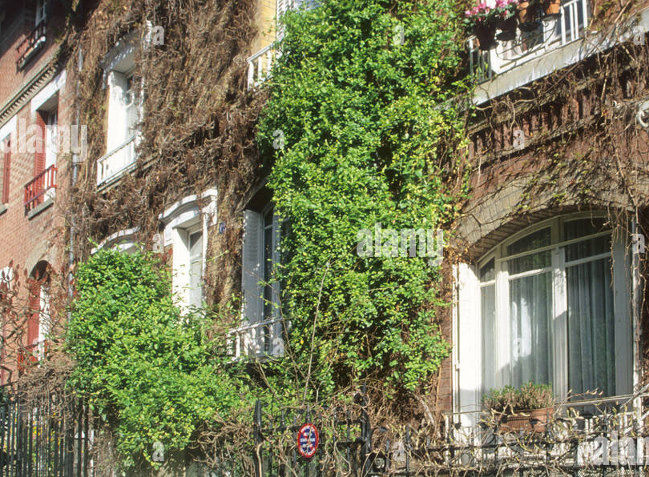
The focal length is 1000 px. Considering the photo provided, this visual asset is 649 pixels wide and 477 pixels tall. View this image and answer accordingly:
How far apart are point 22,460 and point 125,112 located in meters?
6.91

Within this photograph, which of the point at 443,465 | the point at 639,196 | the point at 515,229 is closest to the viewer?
the point at 443,465

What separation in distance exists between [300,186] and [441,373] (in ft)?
8.42

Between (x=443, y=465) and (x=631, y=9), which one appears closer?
(x=443, y=465)

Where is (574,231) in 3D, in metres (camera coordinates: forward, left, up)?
(9.14, -2.32, 0.07)

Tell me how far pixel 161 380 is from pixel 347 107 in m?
3.42

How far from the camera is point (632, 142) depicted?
825cm

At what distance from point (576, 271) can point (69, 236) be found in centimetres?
1069

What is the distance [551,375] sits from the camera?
897cm

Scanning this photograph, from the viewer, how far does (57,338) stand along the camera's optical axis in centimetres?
1403

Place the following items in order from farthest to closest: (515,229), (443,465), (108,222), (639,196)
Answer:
1. (108,222)
2. (515,229)
3. (639,196)
4. (443,465)

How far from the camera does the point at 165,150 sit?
48.8 ft

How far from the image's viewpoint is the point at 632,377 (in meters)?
8.06

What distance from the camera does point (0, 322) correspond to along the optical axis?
16.9 meters

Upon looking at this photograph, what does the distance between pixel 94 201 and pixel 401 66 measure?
7.96 m

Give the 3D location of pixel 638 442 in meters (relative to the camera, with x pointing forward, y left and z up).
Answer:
(5.45, -1.76, -1.15)

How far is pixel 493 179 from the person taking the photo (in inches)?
382

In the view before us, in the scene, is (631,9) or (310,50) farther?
(310,50)

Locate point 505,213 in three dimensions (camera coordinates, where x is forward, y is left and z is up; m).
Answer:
(9.39, -1.72, 0.24)

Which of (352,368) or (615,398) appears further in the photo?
(352,368)

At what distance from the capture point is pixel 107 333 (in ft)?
36.9

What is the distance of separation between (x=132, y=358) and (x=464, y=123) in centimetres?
430

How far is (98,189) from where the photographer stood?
665 inches
